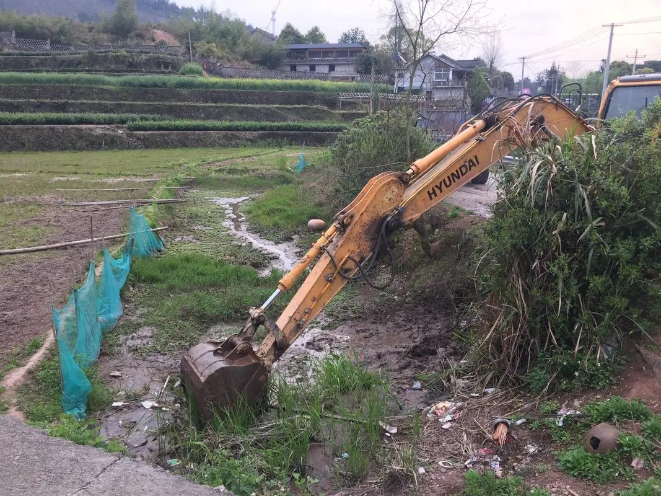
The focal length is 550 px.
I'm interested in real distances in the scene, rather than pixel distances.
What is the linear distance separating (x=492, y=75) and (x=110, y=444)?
38.4 meters

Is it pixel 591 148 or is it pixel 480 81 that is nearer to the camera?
pixel 591 148

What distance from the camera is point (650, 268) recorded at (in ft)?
16.6

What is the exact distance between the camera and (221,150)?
33312mm

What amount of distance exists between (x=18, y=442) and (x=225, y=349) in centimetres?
182

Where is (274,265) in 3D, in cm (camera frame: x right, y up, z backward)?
(-112, -35, -1105)

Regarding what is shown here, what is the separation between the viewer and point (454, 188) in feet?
20.3

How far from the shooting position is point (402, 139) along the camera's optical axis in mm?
11508

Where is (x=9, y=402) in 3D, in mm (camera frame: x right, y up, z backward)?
(-3168, -1520, -5465)

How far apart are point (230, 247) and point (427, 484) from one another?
873 cm

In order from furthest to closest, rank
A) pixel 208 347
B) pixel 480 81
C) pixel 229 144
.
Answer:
pixel 229 144
pixel 480 81
pixel 208 347

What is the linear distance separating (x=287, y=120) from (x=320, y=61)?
21.7m

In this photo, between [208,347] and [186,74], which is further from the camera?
[186,74]

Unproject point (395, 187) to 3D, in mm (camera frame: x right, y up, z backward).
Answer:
(689, 640, -5863)

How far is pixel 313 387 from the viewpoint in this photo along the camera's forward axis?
226 inches

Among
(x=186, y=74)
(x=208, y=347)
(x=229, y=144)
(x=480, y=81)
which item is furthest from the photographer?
(x=186, y=74)

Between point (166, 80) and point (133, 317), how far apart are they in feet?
127

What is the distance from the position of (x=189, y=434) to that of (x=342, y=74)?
57.7m

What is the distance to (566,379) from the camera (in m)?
4.94

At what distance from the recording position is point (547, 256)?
532cm

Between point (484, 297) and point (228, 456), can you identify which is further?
point (484, 297)

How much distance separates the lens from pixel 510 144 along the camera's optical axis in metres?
6.37

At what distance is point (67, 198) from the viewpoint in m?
16.5
